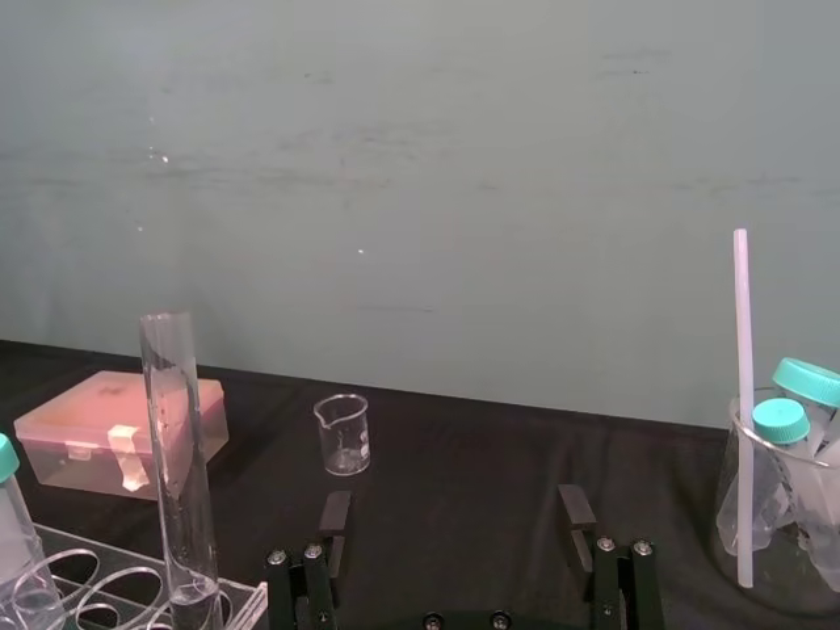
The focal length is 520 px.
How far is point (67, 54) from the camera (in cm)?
78.2
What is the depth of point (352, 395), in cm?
39.4
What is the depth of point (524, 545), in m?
0.32
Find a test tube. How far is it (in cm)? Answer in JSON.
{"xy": [167, 351], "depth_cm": 17.8}
